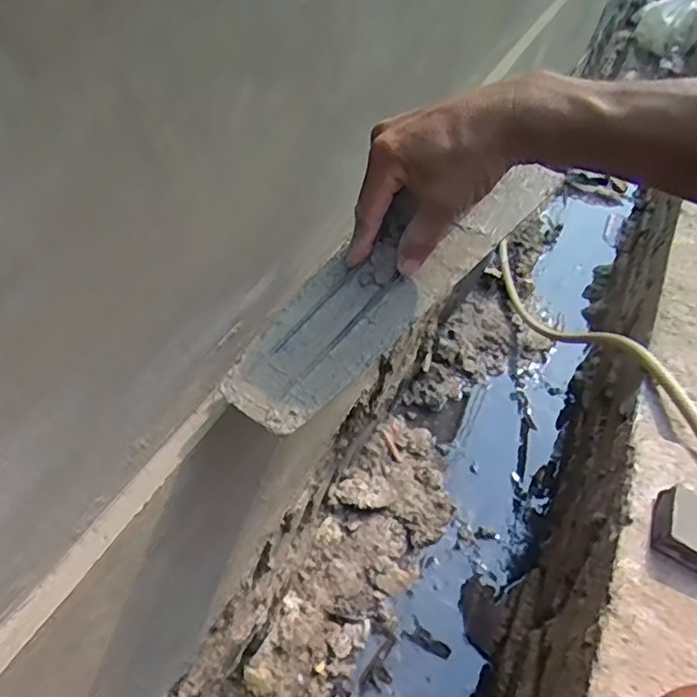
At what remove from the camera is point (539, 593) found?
89.6 centimetres

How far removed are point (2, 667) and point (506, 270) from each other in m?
1.324

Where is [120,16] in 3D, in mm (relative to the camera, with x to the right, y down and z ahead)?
(-89, -129, 246)

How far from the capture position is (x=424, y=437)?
3.860ft

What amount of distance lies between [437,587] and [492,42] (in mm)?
791

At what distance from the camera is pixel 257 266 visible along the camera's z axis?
0.420 m

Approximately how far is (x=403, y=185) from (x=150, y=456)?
229 mm

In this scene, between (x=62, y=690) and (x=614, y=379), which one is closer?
(x=62, y=690)

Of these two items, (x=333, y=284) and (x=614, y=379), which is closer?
(x=333, y=284)

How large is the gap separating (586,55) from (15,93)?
1.927m

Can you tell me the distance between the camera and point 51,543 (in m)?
0.332

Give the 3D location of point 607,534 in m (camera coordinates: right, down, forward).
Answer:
(0.295, 0.213, 0.719)

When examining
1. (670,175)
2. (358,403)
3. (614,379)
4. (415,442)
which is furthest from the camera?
(415,442)

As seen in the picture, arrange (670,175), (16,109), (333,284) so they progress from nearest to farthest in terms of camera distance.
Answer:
1. (16,109)
2. (670,175)
3. (333,284)

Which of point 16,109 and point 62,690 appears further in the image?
point 62,690

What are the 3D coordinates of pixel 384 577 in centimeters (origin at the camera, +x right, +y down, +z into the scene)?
(5.8, 36.3, 100.1)

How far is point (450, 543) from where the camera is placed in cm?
104.5

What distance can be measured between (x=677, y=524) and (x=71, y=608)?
0.582 metres

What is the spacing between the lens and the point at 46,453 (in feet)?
0.987

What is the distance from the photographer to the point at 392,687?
89.7 centimetres

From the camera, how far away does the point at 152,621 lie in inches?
17.62

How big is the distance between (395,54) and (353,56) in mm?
80

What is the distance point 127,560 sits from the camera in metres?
0.378
